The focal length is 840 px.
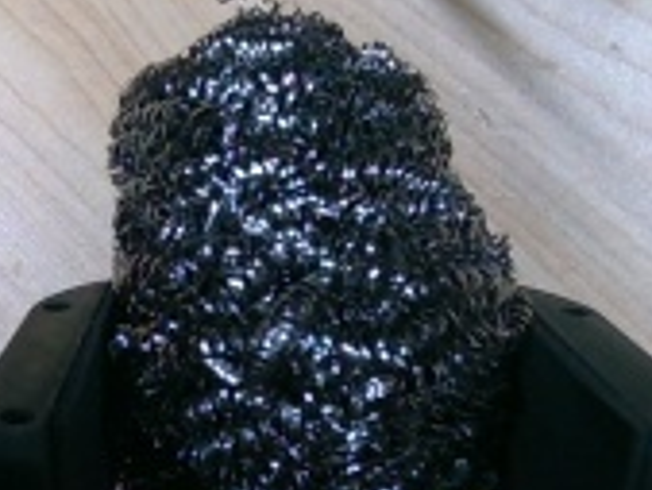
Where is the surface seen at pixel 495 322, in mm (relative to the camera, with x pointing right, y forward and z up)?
(16, 82, -8)

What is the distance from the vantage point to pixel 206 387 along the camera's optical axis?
0.242 ft

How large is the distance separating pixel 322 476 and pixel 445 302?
19mm

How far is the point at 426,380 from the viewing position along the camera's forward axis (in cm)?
7.5

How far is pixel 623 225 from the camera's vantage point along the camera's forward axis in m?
0.18

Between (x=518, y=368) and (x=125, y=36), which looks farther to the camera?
(x=125, y=36)

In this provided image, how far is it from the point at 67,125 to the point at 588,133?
109mm

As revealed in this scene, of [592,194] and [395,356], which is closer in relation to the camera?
[395,356]

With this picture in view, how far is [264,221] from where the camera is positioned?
0.07m

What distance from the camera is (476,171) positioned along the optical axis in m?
0.18

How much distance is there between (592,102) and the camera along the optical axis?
0.18m

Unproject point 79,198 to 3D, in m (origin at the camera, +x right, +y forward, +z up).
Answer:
(-0.053, 0.177, 0.010)

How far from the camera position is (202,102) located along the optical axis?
7.6 centimetres

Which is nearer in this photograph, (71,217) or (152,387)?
(152,387)

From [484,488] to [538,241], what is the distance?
0.11 metres

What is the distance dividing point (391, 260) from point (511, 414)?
0.082ft

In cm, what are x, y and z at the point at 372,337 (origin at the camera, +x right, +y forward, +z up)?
(0.4, 7.2, -0.8)

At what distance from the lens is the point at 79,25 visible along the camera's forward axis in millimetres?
176

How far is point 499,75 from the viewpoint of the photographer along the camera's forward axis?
7.12 inches

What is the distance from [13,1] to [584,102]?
120 mm
